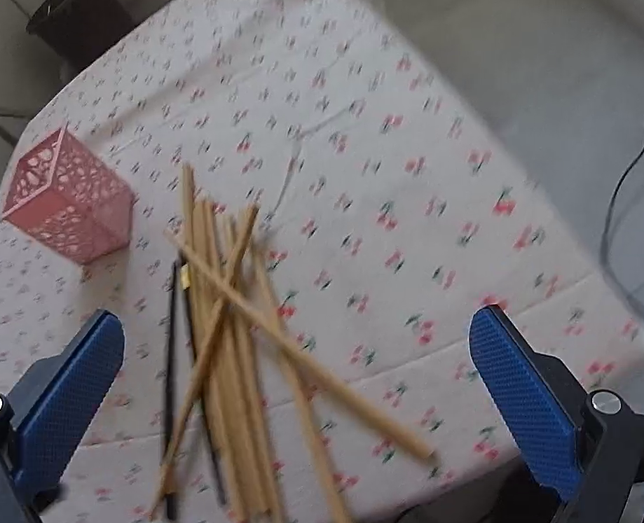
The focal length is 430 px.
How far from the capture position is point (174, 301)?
316mm

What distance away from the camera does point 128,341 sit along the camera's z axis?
317mm

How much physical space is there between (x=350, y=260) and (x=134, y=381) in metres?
0.186

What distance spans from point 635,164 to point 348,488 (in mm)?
531

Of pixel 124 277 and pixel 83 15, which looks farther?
pixel 83 15

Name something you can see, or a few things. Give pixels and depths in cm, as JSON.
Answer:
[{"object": "holder", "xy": [71, 201], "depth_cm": 29.6}, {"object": "dark bin", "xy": [81, 12], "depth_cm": 80.3}, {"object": "chopsticks", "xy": [235, 328], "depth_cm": 28.2}]

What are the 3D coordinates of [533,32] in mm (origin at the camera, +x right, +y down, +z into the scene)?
(370, -372, 595)

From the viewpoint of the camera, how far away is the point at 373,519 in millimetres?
212

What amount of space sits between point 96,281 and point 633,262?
0.585 meters

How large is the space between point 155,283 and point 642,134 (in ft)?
2.065

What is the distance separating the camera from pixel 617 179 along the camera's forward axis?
0.465 metres

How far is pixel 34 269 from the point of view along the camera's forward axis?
0.403 m

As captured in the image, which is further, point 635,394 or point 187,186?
point 635,394

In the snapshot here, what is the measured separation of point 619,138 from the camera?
47.9cm

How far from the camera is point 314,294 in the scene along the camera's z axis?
0.275m

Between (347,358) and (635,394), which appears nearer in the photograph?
(347,358)

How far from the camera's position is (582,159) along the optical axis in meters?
0.494

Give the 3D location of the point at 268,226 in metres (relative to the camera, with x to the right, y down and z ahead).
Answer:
(-0.038, -0.025, 0.309)
